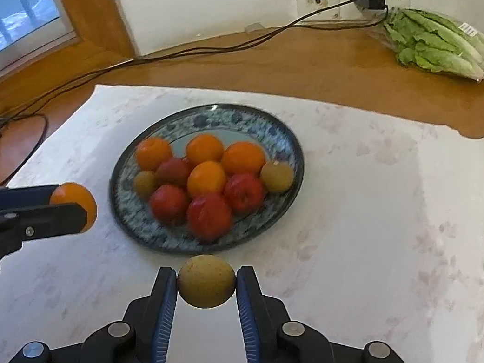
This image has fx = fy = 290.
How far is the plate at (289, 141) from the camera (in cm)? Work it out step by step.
Real size ≈ 17.3 cm
Opposite edges: (111, 210), (302, 148)
Size in the image = sqrt((302 - 111)^2 + (210 - 148)^2) = 201 px
Distance = focal length * real size / size in the image = 290 * 17.3 / 201 = 25.0 cm
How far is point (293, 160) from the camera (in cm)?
23.5
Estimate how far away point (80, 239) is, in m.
0.251
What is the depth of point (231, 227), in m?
0.210
